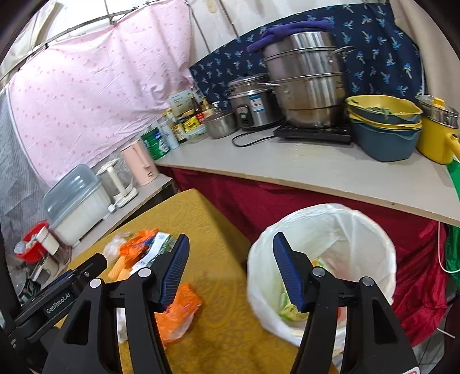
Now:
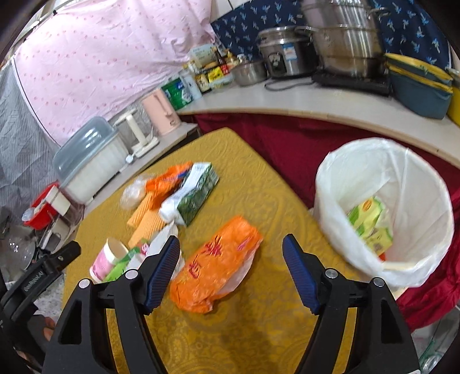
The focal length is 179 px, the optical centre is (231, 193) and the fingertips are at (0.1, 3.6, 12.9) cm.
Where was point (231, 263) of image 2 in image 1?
[176, 320]
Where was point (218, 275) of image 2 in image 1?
[167, 327]
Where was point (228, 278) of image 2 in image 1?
[174, 330]
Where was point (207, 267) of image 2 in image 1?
[160, 321]
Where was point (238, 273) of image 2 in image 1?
[181, 327]
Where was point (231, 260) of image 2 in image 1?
[177, 318]
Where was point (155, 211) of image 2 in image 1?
[129, 270]
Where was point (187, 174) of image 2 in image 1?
[152, 241]
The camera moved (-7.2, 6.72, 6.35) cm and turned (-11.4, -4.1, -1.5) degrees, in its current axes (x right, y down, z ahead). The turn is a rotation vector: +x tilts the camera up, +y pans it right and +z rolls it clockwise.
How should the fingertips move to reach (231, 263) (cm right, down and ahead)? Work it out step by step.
Same point in image 1: (176, 320)
Lens distortion: too large to triangulate
Estimated depth ≈ 18.9 cm
Right of the camera ≈ 0.0 cm
Down from the camera ≈ 7.9 cm
From the fingertips = (right, down, depth) - fingertips = (0.0, 7.9, 18.9) - (0.1, 3.6, 12.9) = (-0.1, 4.3, 6.0) cm
Between the fingers? no
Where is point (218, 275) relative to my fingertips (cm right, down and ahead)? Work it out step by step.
Same point in image 1: (167, 327)
Lens distortion: too large to triangulate
Estimated depth ≈ 18.2 cm
Right of the camera ≈ -1.4 cm
Down from the camera ≈ 9.1 cm
From the fingertips = (right, down, depth) - fingertips = (-1.4, 9.1, 18.2) - (0.1, 3.6, 12.9) = (-1.5, 5.5, 5.3) cm
Between the fingers? no
